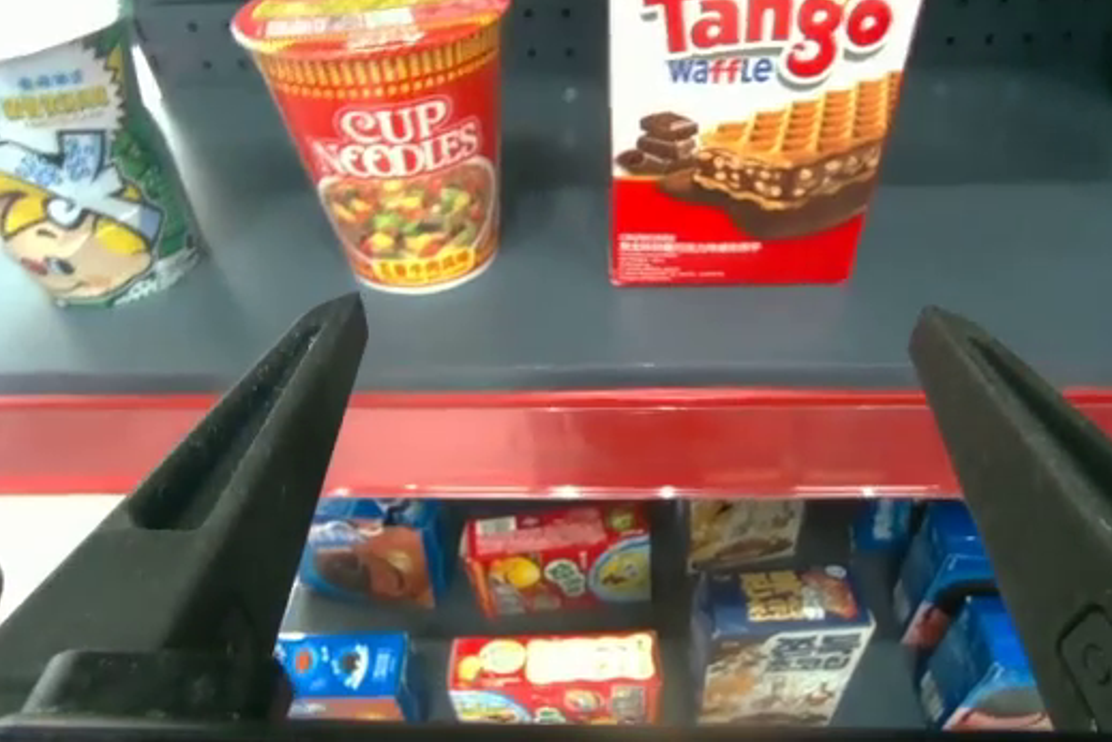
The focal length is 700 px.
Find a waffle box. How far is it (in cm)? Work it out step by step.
Pixel: (757, 52)
Edges: (611, 127), (888, 127)
Size in pixels = 888 - 611 = 277 px
Actual size: about 9.6 cm
Depth = focal length * actual size / size in pixels = 700 * 9.6 / 277 = 24.3 cm
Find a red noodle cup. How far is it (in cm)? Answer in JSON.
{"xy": [371, 43], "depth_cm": 21.7}
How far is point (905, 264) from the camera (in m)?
0.295
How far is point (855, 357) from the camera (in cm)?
25.2
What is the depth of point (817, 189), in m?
0.257
